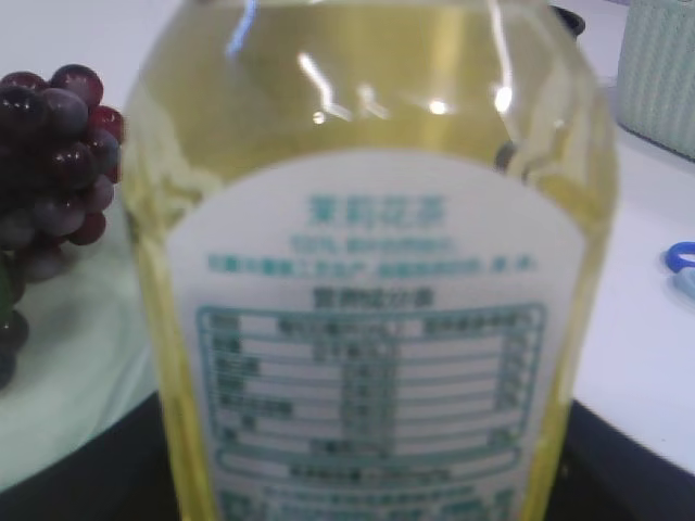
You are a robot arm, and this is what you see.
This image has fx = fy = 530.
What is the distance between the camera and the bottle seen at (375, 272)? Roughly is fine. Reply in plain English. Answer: It's 53 mm away.
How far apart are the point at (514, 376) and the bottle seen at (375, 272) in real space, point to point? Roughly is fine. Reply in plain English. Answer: Just about 23 mm.
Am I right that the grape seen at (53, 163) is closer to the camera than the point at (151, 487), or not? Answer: No
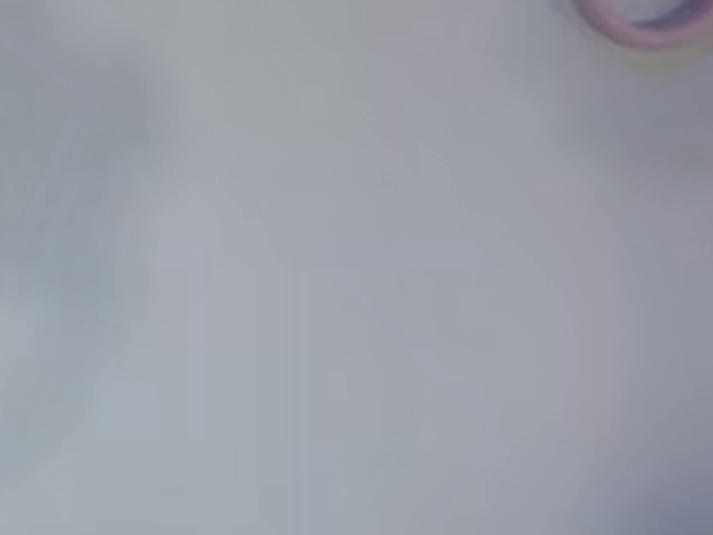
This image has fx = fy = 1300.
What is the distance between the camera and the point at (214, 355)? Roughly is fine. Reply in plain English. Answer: It's 284 mm away.
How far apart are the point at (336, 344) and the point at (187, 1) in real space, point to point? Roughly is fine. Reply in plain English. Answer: Just about 79 mm.
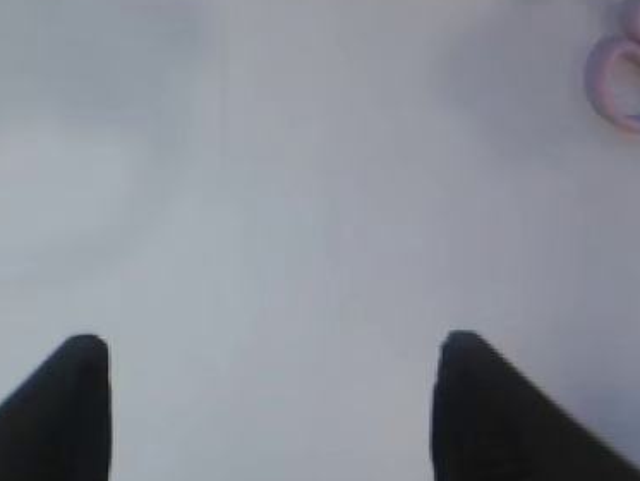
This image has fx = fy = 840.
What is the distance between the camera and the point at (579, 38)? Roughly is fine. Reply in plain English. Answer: It's 299 mm away.
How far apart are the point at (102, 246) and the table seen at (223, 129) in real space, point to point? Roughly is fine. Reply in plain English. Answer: Just about 58 mm.
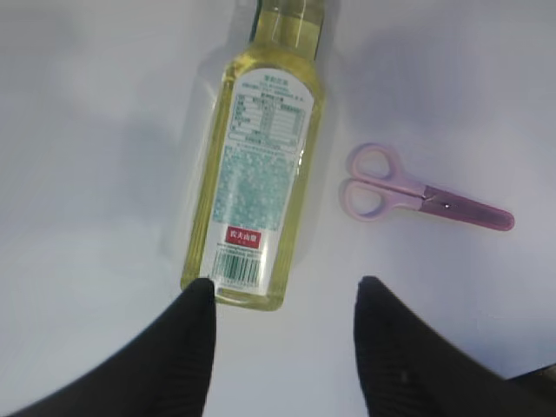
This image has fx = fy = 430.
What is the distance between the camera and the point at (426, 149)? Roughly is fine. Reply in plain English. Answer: It's 300 mm away.
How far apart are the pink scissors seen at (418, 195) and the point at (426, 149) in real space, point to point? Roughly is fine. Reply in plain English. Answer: Just about 33 mm.
